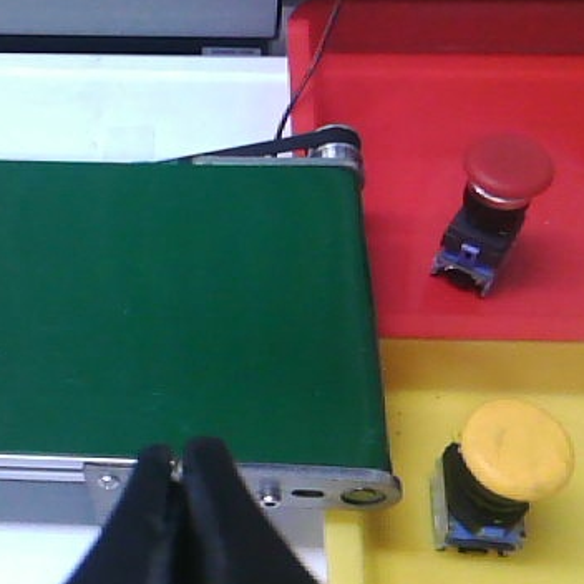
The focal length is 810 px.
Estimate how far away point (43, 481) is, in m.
0.318
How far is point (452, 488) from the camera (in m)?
0.324
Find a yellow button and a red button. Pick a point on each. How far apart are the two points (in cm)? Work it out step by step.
Yellow button: pixel (516, 448), depth ≈ 28.6 cm
Red button: pixel (508, 163), depth ≈ 36.2 cm
Gap across the image ≈ 11.4 cm
Depth gap = 36.2 - 28.6 = 7.6 cm
Straight-line distance = √(gap across the image² + depth gap²) = √(11.4² + 7.6²) = 13.7 cm
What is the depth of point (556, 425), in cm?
29.2
